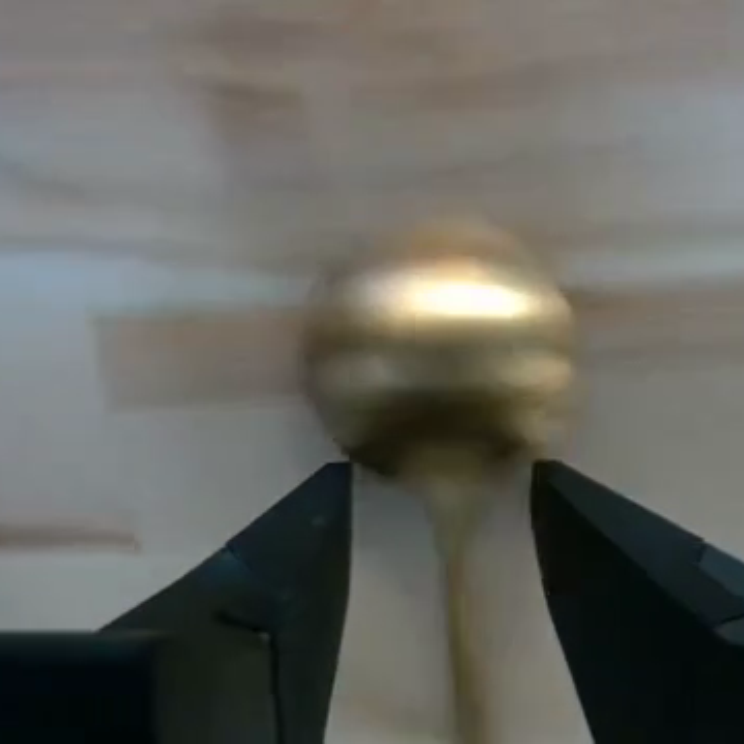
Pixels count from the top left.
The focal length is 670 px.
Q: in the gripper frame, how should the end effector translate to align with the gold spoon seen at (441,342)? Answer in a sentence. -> The lateral and vertical move bringing the gripper in line with the gold spoon seen at (441,342) is 0.2 cm left and 2.8 cm up.
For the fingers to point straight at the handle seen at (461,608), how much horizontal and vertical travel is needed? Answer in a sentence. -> Relative to where the gripper currently aims, the handle seen at (461,608) lies 0.3 cm right and 2.4 cm down.
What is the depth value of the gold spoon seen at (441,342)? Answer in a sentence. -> The gold spoon seen at (441,342) has a depth from the camera of 9.5 cm.
